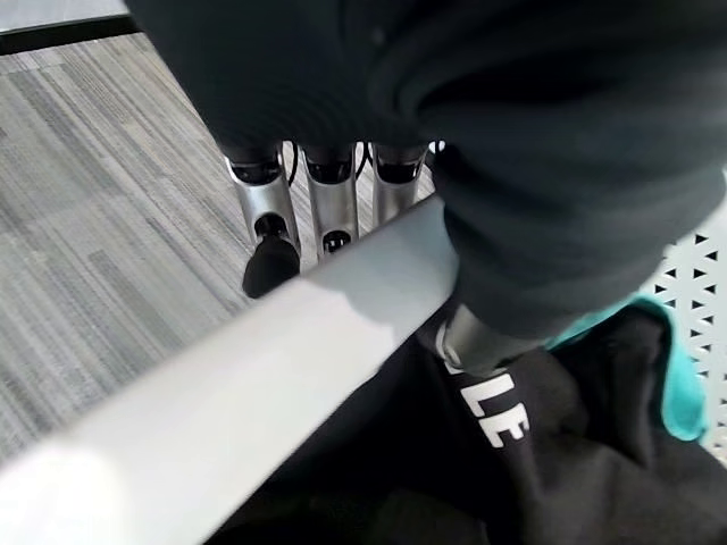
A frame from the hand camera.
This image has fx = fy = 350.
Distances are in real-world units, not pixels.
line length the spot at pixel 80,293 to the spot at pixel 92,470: 62.8 cm
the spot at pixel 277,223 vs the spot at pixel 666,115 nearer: the spot at pixel 666,115
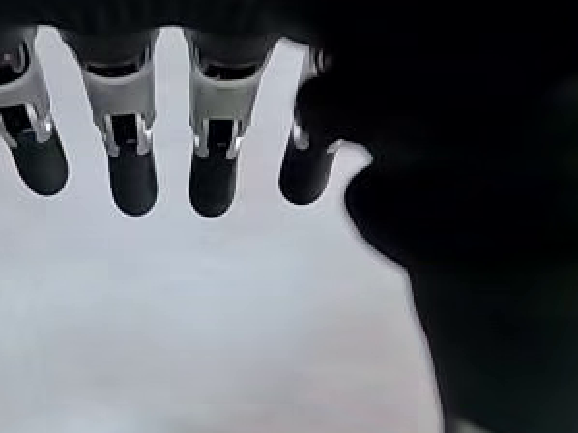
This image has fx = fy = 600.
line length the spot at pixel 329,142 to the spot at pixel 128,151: 9.6 cm
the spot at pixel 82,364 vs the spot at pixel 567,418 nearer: the spot at pixel 567,418
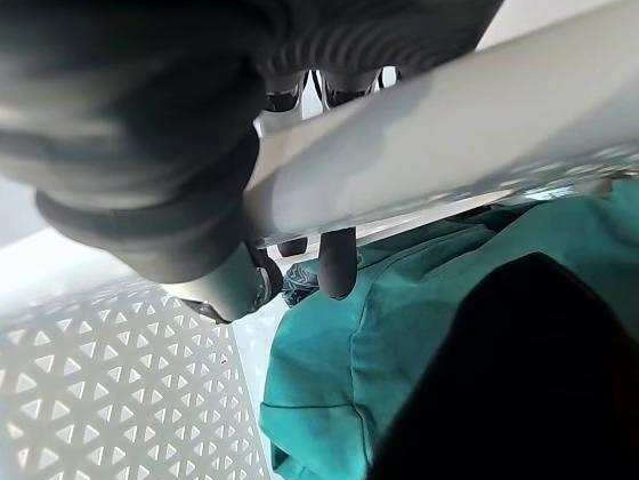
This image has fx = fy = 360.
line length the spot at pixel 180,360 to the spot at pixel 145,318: 3.8 cm
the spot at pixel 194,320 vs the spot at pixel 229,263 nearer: the spot at pixel 229,263
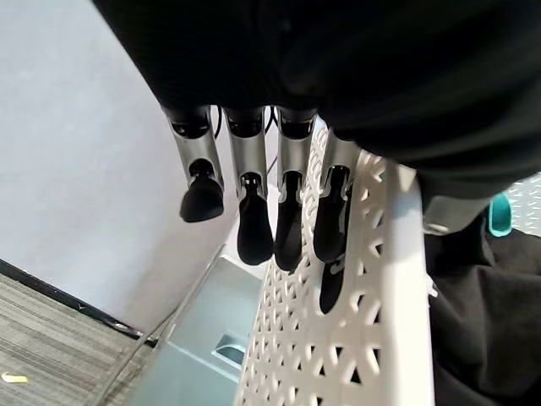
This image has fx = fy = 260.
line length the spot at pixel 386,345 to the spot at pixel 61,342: 107.4 cm
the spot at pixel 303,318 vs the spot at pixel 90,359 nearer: the spot at pixel 303,318
